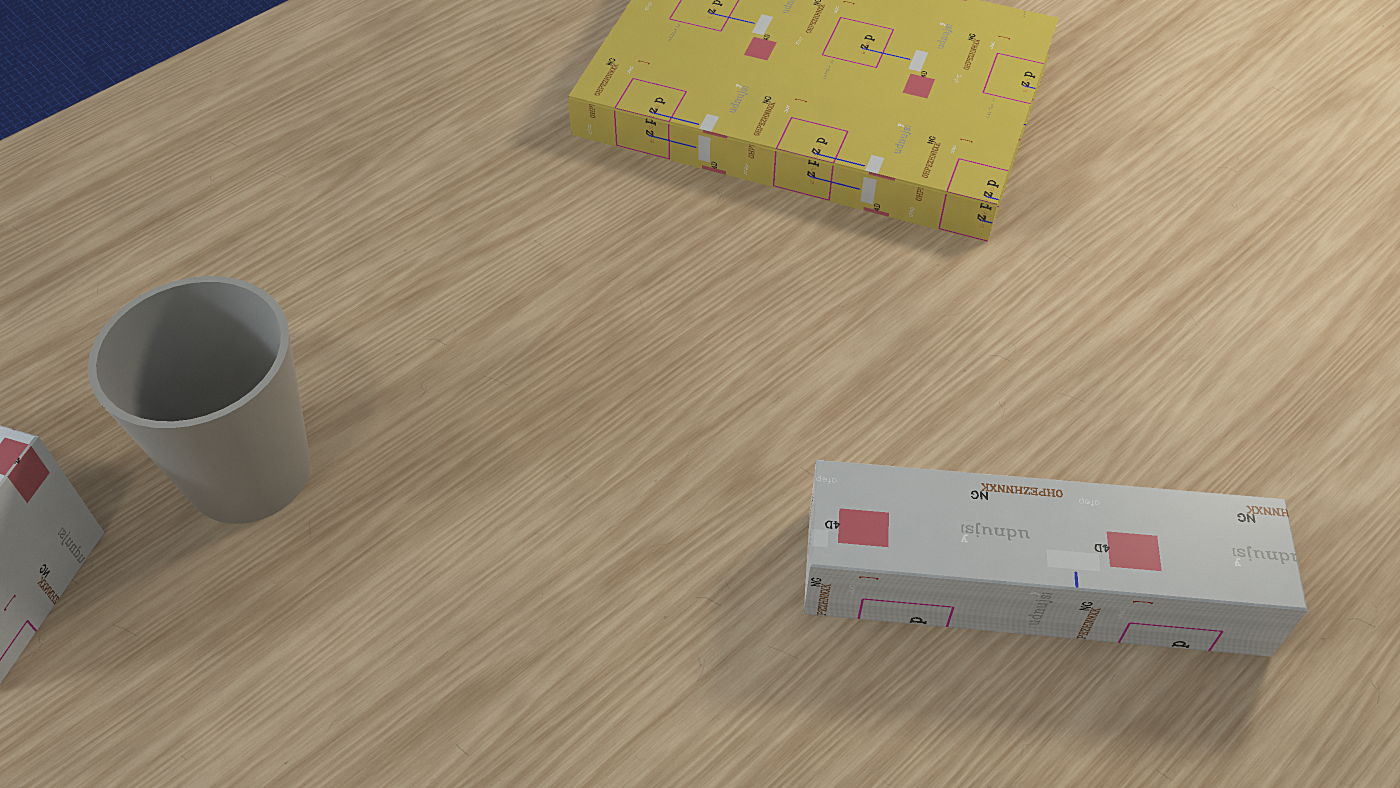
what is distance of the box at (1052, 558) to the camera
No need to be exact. 49 centimeters
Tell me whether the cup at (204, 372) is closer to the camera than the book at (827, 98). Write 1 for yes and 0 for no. 1
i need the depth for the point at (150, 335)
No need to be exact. 51 centimeters
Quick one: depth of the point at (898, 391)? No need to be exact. 58 centimeters
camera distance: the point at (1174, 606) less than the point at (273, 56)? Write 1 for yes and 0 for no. 1
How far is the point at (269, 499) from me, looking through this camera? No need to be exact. 53 centimeters
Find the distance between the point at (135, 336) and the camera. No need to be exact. 51 centimeters
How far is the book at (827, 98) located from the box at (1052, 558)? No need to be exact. 28 centimeters
